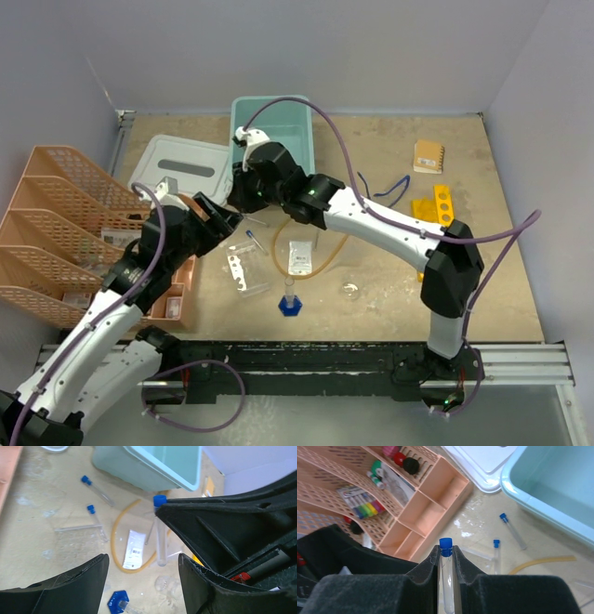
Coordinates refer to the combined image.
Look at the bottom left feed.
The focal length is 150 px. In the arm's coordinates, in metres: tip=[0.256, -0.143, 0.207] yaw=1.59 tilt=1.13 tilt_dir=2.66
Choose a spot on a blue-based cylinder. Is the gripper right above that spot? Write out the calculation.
Blue-based cylinder: at (119, 604)
Spot straight below the gripper: (72, 550)
Error right in the picture ≈ 0.108 m
Error up in the picture ≈ -0.127 m
Picture right, in the arm's axes = (cos(yaw), sin(yaw)) = (cos(1.59), sin(1.59)) = (-0.019, 1.000)
Picture up, in the arm's axes = (-sin(yaw), cos(yaw)) = (-1.000, -0.019)
Move = error right × picture right + error up × picture up = 0.108 × (-0.019, 1.000) + (-0.127) × (-1.000, -0.019) = (0.125, 0.110) m
New position = tip + move = (0.256, -0.143) + (0.125, 0.110) = (0.381, -0.033) m
Distance to move = √(0.125² + 0.110²) = 0.167 m
Lined up (within 0.02 m)? 0.167 ≥ 0.02, so no
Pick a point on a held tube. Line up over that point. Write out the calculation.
Held tube: at (160, 533)
Spot straight below the gripper: (72, 550)
Error right in the picture ≈ 0.032 m
Error up in the picture ≈ 0.025 m
Picture right, in the arm's axes = (cos(yaw), sin(yaw)) = (cos(1.59), sin(1.59)) = (-0.019, 1.000)
Picture up, in the arm's axes = (-sin(yaw), cos(yaw)) = (-1.000, -0.019)
Move = error right × picture right + error up × picture up = 0.032 × (-0.019, 1.000) + 0.025 × (-1.000, -0.019) = (-0.026, 0.032) m
New position = tip + move = (0.256, -0.143) + (-0.026, 0.032) = (0.230, -0.111) m
Distance to move = √((-0.026)² + 0.032²) = 0.041 m
Lined up already (within 0.02 m)? 0.041 ≥ 0.02, so no
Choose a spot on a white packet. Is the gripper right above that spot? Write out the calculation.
White packet: at (134, 549)
Spot straight below the gripper: (72, 550)
Error right in the picture ≈ 0.150 m
Error up in the picture ≈ -0.001 m
Picture right, in the arm's axes = (cos(yaw), sin(yaw)) = (cos(1.59), sin(1.59)) = (-0.019, 1.000)
Picture up, in the arm's axes = (-sin(yaw), cos(yaw)) = (-1.000, -0.019)
Move = error right × picture right + error up × picture up = 0.150 × (-0.019, 1.000) + (-0.001) × (-1.000, -0.019) = (-0.002, 0.150) m
New position = tip + move = (0.256, -0.143) + (-0.002, 0.150) = (0.254, 0.007) m
Distance to move = √((-0.002)² + 0.150²) = 0.150 m
Lined up (within 0.02 m)? 0.150 ≥ 0.02, so no
